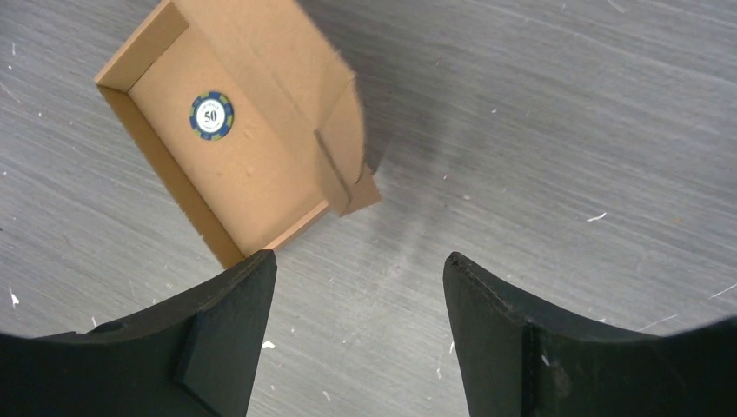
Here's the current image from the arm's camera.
Looking across the image horizontally, which side of the gripper fingers is the box near (256, 178) on?
left
are the fingers sitting to the left of the poker chip? Yes or no?
no
Which is it in the photo: is the poker chip up or down from the box near (256, 178)?
up
